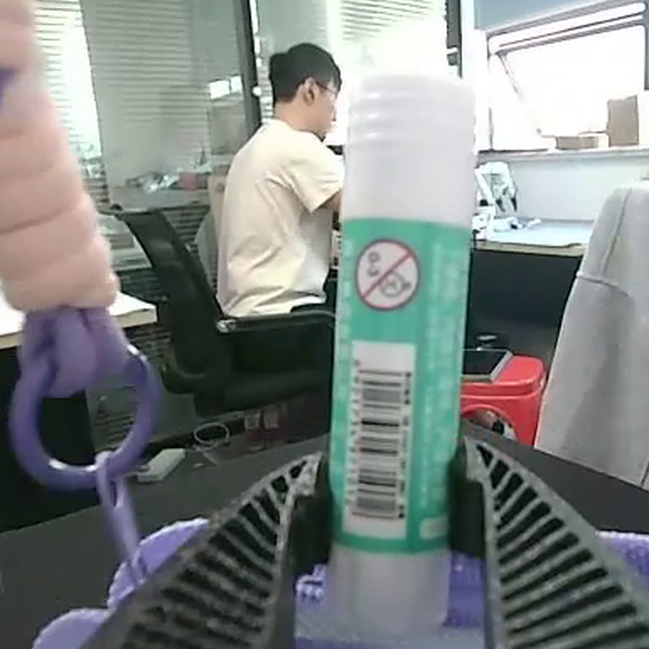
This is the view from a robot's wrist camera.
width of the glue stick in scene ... 0.021 m.
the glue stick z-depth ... 0.125 m.
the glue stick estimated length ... 0.090 m.
